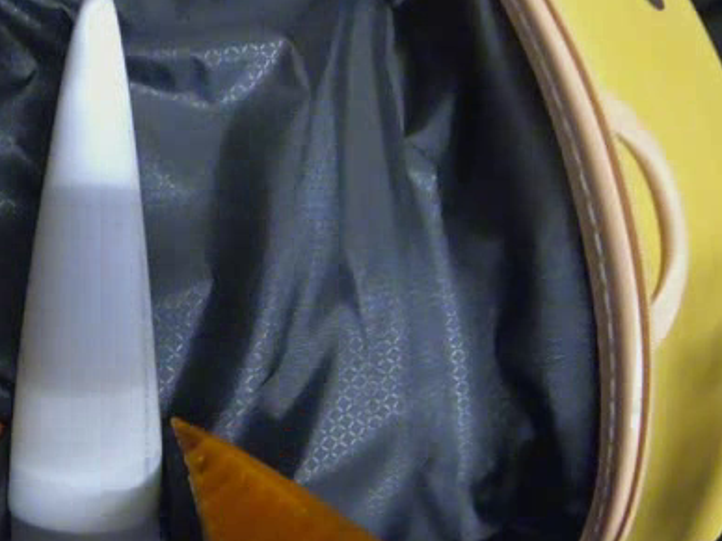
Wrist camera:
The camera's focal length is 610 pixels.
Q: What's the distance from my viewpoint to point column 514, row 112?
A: 20.2 cm.
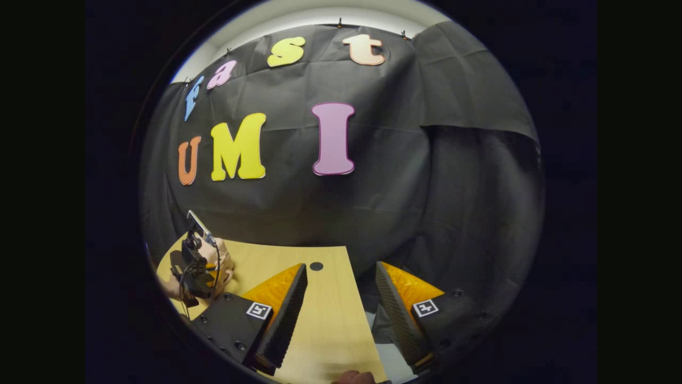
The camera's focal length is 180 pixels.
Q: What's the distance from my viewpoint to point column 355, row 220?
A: 77.3 cm.
